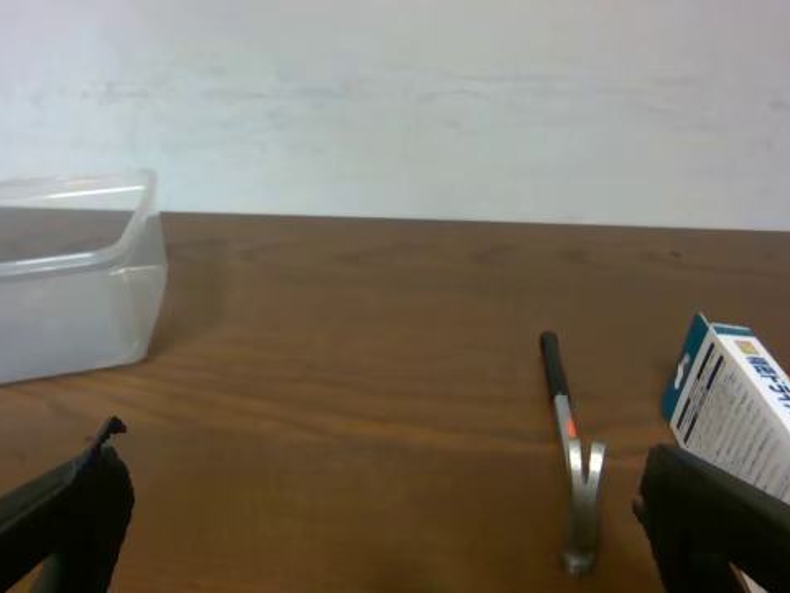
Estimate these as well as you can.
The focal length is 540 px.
[request] left or right of the jaws: the box located at (744, 420)
[reply] right
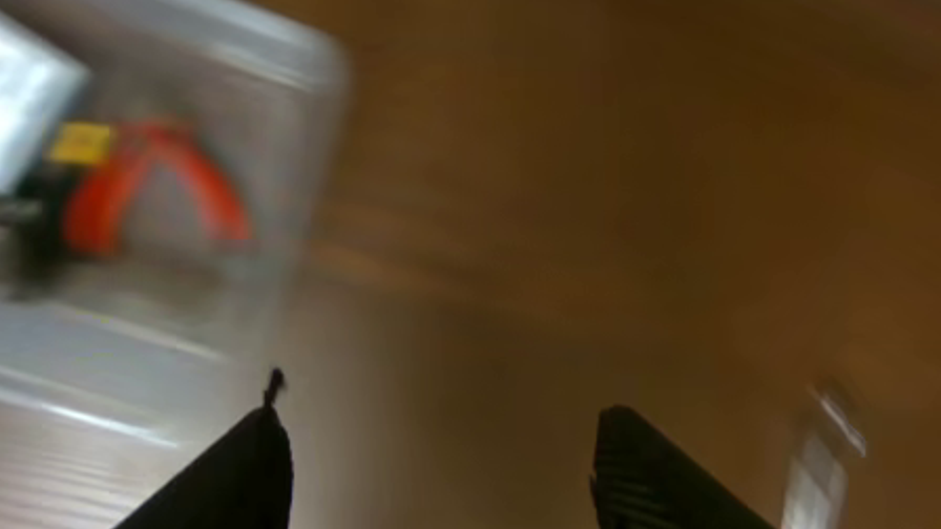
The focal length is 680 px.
[request] left or right of the jaws: the container located at (106, 353)
[reply] left
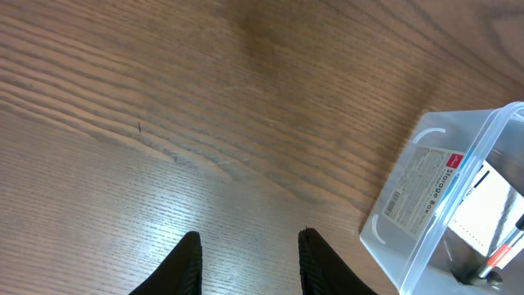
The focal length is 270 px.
[request] left or right of the jaws: the container located at (455, 138)
[reply] right
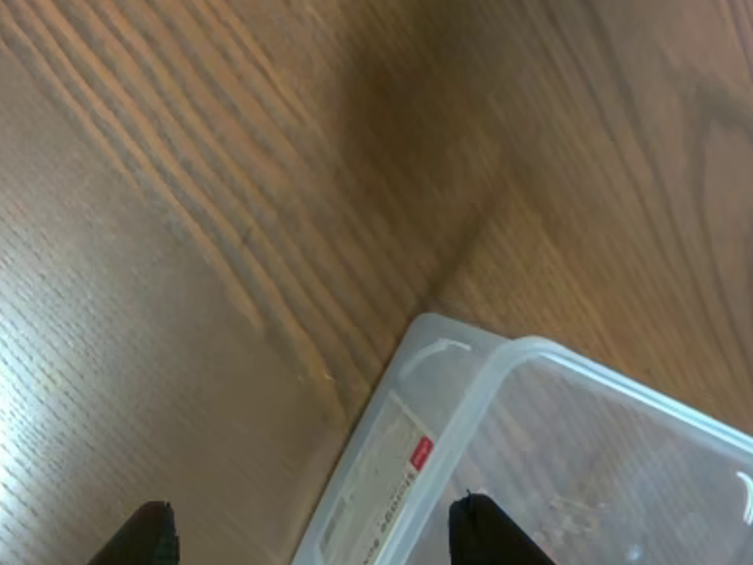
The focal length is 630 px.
[request] left or right of the jaws: the container located at (730, 552)
[reply] right
